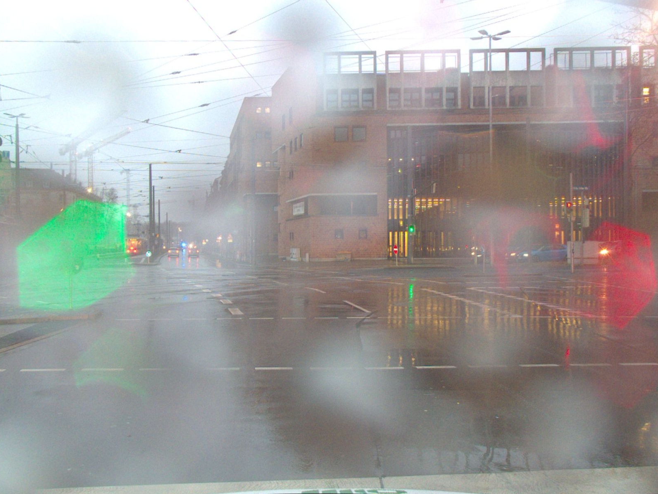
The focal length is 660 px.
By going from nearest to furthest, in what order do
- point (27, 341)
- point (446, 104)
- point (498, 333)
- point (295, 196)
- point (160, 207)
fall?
point (27, 341), point (498, 333), point (160, 207), point (446, 104), point (295, 196)

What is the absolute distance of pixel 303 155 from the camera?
70211mm

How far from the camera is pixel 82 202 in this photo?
11.1 meters

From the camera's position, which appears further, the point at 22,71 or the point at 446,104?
the point at 446,104

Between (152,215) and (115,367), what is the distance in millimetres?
50694

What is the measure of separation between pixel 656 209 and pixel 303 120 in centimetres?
4257

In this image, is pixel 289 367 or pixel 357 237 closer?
pixel 289 367

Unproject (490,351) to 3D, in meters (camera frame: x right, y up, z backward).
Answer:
(10.26, -6.33, -42.38)

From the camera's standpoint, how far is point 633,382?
7.62 m

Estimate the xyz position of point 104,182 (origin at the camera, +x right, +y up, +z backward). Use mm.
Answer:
(-3875, 1062, -11390)

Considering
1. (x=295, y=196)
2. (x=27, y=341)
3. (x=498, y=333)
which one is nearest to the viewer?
(x=27, y=341)

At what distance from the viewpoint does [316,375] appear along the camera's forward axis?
7686 millimetres

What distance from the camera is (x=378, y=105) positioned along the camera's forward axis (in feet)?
223

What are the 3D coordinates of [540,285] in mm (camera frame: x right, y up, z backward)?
(13258, -2271, -41903)

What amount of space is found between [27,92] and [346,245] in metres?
56.7

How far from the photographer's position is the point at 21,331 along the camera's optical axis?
37.9 feet

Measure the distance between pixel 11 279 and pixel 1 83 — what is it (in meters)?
3.01

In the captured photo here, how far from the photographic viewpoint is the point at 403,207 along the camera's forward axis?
66.6 m

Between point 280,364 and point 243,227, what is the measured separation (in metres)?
71.5

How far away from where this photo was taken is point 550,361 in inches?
355

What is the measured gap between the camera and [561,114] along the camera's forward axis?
218 ft

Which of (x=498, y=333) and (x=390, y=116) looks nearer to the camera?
(x=498, y=333)

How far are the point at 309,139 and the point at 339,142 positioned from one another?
2.97 metres
